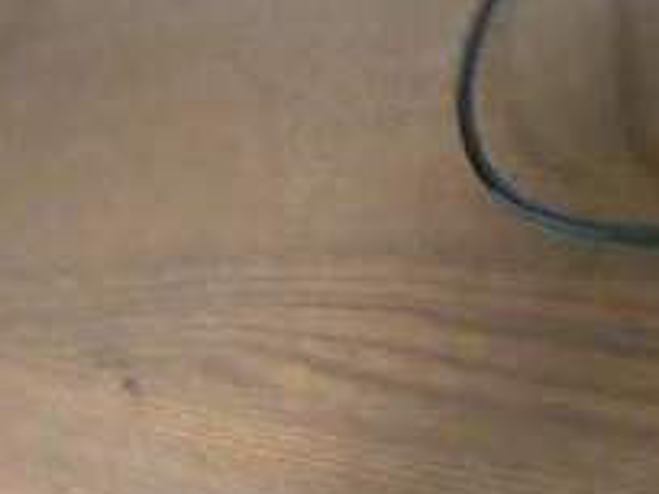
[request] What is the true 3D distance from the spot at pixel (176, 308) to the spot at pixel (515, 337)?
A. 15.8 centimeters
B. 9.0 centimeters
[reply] A
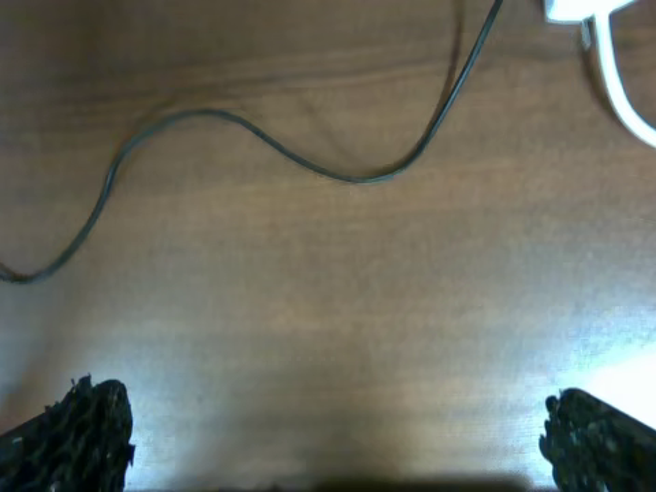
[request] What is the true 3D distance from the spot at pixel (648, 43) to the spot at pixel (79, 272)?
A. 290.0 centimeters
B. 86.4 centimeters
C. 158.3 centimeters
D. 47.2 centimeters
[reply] D
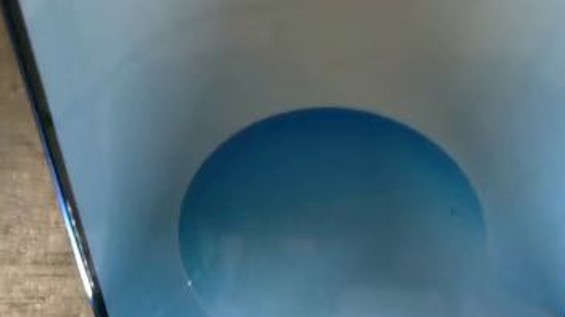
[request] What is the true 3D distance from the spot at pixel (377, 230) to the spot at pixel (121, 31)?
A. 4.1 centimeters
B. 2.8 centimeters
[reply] A
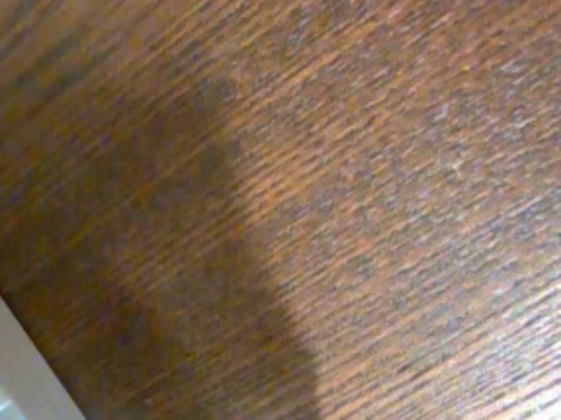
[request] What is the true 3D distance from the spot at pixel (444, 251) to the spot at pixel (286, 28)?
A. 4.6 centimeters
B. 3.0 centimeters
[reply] A
